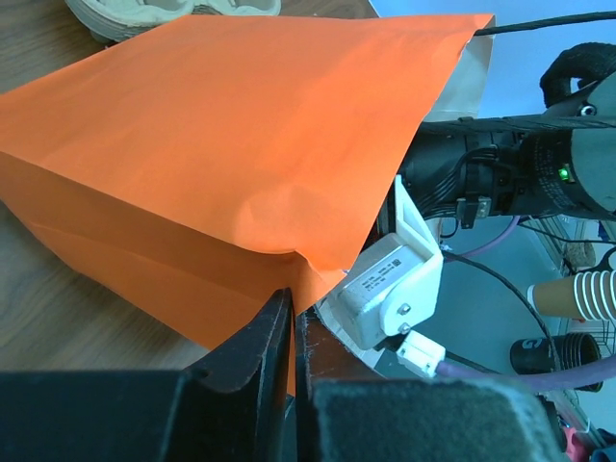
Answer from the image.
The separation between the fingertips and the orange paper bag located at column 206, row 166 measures 2.5 inches.
